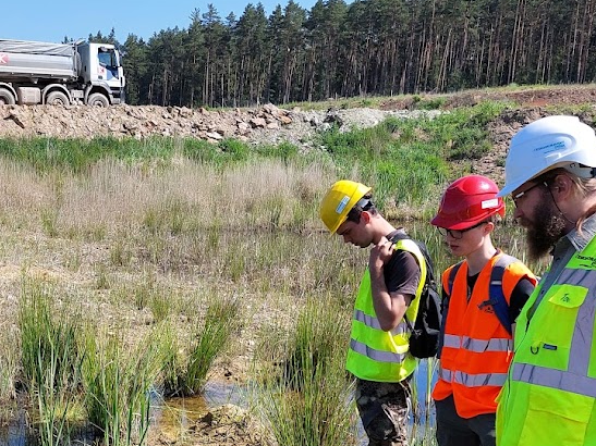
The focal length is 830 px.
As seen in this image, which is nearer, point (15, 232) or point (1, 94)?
point (15, 232)

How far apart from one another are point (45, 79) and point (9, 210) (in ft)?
55.3

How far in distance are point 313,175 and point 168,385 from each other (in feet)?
37.7

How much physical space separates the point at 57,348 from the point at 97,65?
25240mm

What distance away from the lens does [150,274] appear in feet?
30.4

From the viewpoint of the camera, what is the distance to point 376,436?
145 inches

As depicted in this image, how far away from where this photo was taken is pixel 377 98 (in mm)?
49432

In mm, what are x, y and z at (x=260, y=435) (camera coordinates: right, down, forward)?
(-221, 1310, 5057)

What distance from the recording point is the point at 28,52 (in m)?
27.6

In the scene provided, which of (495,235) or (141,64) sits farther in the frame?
(141,64)

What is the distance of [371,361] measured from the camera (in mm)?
3653

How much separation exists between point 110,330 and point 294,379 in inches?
72.6

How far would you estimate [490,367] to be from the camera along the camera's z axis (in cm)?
313

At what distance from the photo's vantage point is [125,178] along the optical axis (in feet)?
47.7

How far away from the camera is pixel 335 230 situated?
3801mm

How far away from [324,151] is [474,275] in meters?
21.6

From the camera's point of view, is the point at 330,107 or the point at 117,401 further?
the point at 330,107

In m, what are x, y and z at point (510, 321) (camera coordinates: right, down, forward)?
(0.75, 0.36, 3.12)

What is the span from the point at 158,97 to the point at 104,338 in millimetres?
73774

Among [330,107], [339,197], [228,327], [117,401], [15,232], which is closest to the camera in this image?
[339,197]

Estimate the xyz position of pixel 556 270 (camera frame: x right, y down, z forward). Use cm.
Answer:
(62, 12, 216)

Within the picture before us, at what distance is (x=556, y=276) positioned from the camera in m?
2.13

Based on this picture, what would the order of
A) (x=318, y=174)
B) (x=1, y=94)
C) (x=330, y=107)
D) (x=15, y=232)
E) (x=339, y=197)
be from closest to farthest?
(x=339, y=197) < (x=15, y=232) < (x=318, y=174) < (x=1, y=94) < (x=330, y=107)
